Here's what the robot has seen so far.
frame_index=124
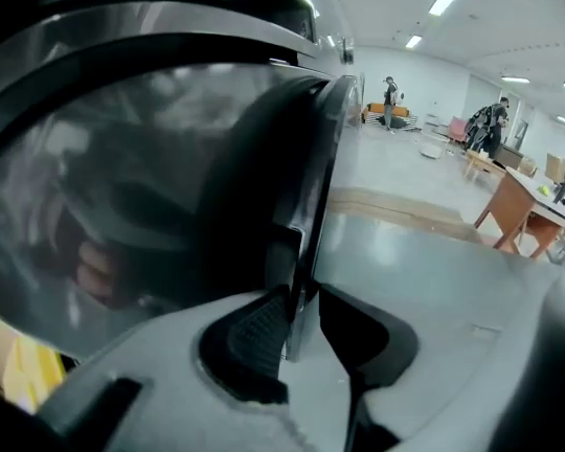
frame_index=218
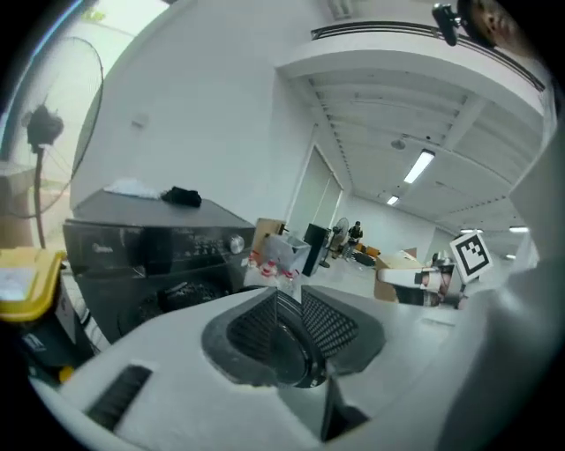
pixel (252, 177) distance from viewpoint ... 1.36 m
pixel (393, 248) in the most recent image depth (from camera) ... 4.55 m
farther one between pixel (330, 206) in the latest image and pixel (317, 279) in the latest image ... pixel (330, 206) in the latest image
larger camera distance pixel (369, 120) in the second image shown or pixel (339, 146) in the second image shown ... pixel (339, 146) in the second image shown
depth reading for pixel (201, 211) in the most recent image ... 0.50 m
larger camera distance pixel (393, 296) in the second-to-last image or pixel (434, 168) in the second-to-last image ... pixel (434, 168) in the second-to-last image
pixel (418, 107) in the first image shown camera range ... 3.14 m
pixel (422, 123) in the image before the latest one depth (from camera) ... 3.39 m
